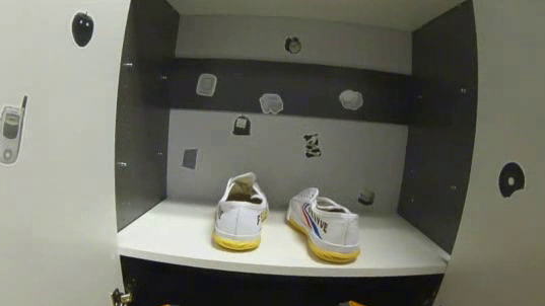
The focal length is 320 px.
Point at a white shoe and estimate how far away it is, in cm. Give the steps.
Position in the image: (244, 206)
Endpoints: (219, 206), (266, 217)
Apparent span = sqrt((266 - 219)^2 + (217 - 206)^2) = 48 px
Actual span: about 6.7 cm
Depth = focal length * actual span / apparent span = 320 * 6.7 / 48 = 44.7 cm
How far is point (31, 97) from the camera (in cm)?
22.2
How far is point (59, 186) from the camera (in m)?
0.275
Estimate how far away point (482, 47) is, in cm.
32.5
